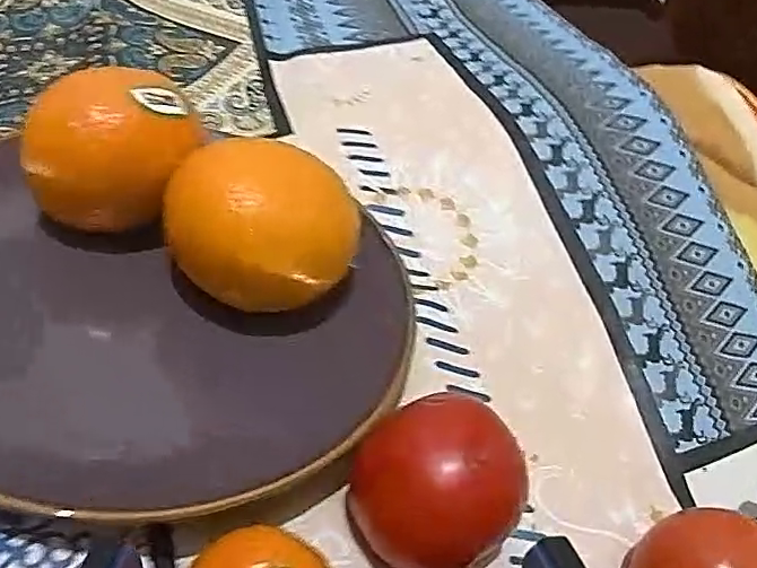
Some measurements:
Put a dot at the midpoint of the big tomato @ (437,485) and the sticker @ (159,102): is the sticker @ (159,102) to the dot's right or left? left
Would the left-right distance between the sticker @ (159,102) and the big tomato @ (437,485) start shrinking if the sticker @ (159,102) rolled toward the right of the picture? yes
Scanning the photo from its left edge to its right, does the centre come before or after the dark purple plate @ (64,377)? after
